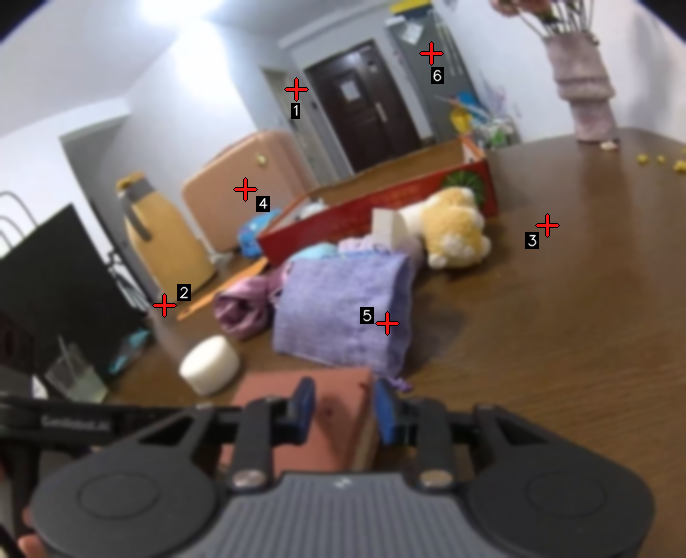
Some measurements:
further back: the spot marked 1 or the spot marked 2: spot marked 1
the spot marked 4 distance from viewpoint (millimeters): 666
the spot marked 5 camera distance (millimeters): 196
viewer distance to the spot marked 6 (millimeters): 2109
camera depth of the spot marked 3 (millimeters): 270
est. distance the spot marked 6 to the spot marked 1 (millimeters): 2116
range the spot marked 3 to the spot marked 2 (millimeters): 800
